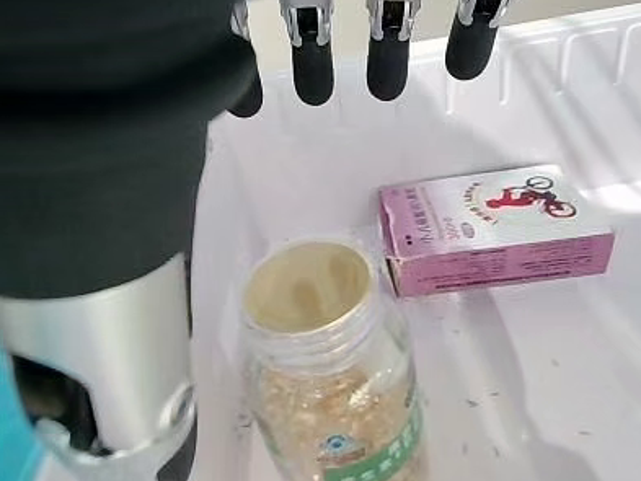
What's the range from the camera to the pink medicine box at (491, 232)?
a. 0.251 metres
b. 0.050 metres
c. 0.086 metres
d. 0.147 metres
a
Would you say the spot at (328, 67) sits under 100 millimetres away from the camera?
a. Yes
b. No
b
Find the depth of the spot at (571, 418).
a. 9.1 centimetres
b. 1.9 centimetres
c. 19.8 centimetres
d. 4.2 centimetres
c
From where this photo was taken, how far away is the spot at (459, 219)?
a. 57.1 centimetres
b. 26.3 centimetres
b
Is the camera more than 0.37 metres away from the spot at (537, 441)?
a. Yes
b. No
b
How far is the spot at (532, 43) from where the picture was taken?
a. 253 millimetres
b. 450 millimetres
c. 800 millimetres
a
